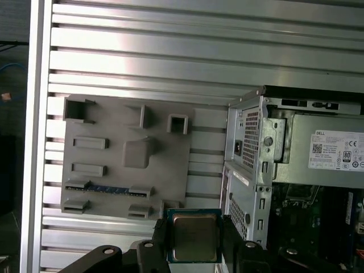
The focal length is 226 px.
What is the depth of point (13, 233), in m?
1.26
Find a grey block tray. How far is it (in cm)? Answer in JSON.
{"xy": [125, 153], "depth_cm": 25.4}
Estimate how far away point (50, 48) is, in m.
0.39
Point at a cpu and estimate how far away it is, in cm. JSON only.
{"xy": [195, 235], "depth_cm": 15.0}
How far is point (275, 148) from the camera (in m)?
0.23
